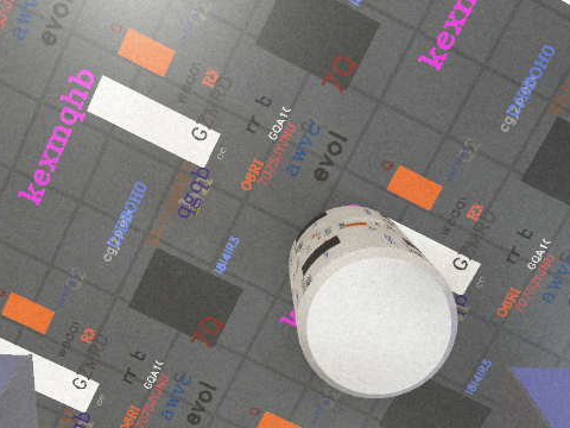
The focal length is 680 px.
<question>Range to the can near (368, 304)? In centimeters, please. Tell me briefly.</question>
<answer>From the lens, the can near (368, 304) is about 30.9 cm away.</answer>
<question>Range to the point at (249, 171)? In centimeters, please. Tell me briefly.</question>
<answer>From the lens, the point at (249, 171) is about 40.6 cm away.</answer>
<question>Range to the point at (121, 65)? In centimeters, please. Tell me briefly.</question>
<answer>From the lens, the point at (121, 65) is about 39.1 cm away.</answer>
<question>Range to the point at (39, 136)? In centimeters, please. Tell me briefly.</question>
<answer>From the lens, the point at (39, 136) is about 39.7 cm away.</answer>
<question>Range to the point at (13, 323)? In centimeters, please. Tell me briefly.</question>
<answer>From the lens, the point at (13, 323) is about 41.9 cm away.</answer>
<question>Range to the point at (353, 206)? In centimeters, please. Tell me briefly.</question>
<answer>From the lens, the point at (353, 206) is about 40.5 cm away.</answer>
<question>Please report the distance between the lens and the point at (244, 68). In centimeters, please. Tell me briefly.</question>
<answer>The distance from the camera to the point at (244, 68) is 39.4 cm.</answer>
